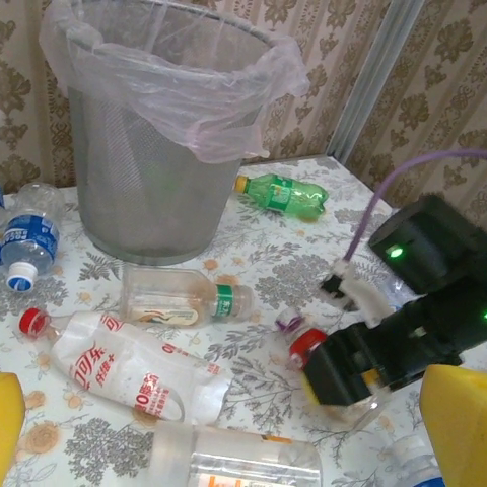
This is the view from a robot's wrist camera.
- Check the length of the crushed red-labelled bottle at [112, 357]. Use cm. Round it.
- 23 centimetres
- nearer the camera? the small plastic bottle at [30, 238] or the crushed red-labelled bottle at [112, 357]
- the crushed red-labelled bottle
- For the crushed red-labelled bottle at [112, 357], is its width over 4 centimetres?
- yes
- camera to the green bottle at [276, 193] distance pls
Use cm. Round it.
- 67 centimetres
